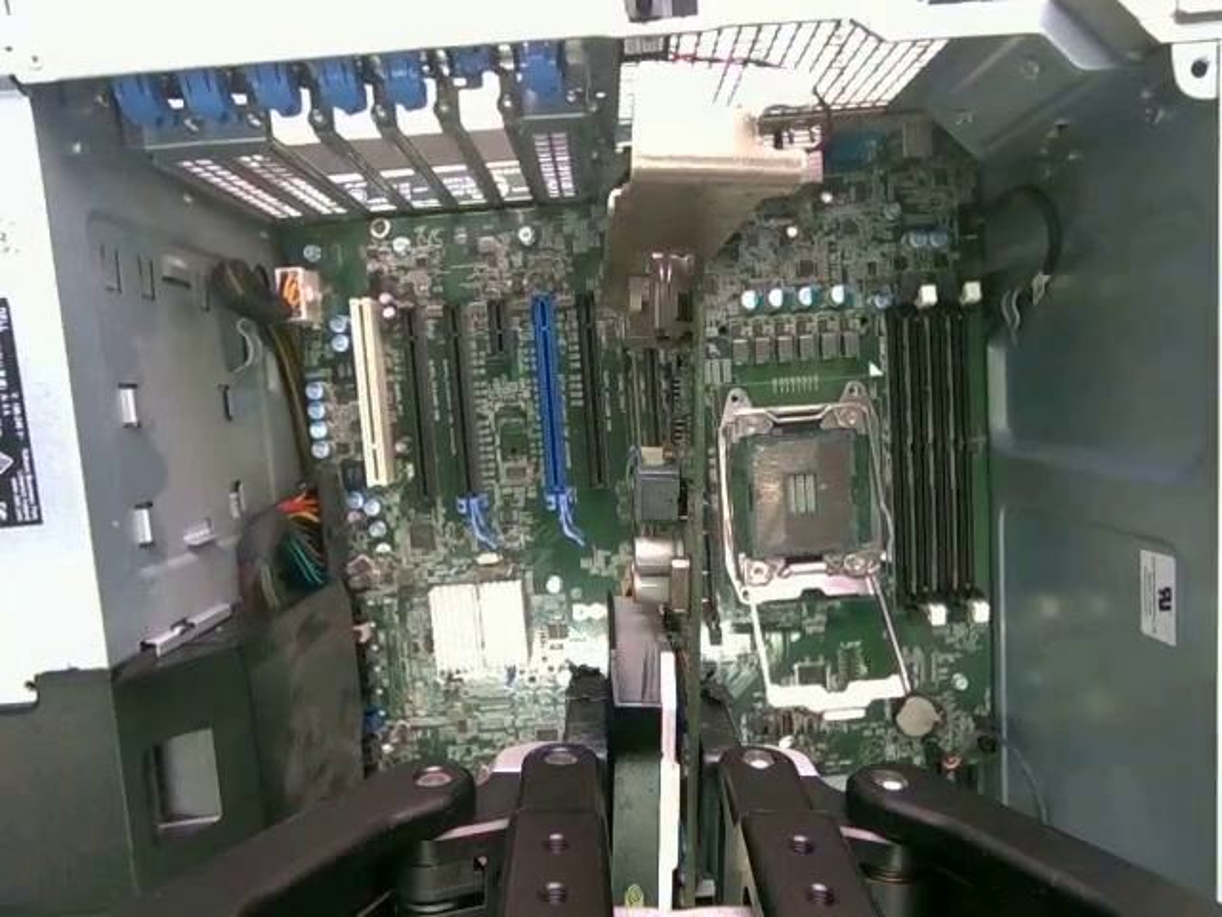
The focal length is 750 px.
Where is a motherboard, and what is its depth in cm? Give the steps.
Position in the image: (506, 440)
Edges: (347, 524), (985, 435)
Size in pixels = √((985 − 347)² + (524 − 435)²) = 644 px
Actual size ≈ 30.7 cm
Distance = focal length × actual size ÷ size in pixels = 750 × 30.7 ÷ 644 = 35.8 cm
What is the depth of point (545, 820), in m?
0.088
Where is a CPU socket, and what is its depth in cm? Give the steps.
Position in the image: (799, 467)
Edges: (799, 406), (808, 589)
Size in pixels = √((808 − 799)² + (589 − 406)²) = 183 px
Actual size ≈ 8.6 cm
Distance = focal length × actual size ÷ size in pixels = 750 × 8.6 ÷ 183 = 35.2 cm
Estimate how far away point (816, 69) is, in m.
0.257
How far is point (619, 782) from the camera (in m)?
0.125
